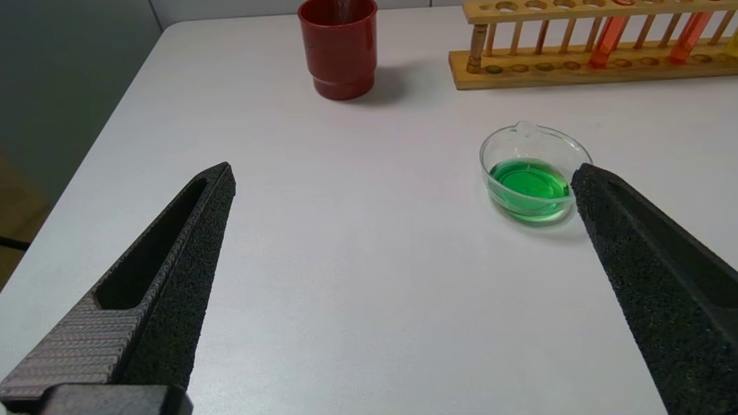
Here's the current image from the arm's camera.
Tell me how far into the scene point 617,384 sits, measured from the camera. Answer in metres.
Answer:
~0.272 metres
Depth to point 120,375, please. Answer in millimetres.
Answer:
~68 millimetres
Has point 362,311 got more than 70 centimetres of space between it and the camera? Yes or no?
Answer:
No
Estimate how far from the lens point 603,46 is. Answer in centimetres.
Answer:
~46.5 centimetres
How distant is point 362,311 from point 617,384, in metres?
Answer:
~0.167 metres
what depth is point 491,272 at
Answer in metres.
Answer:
~0.329 metres
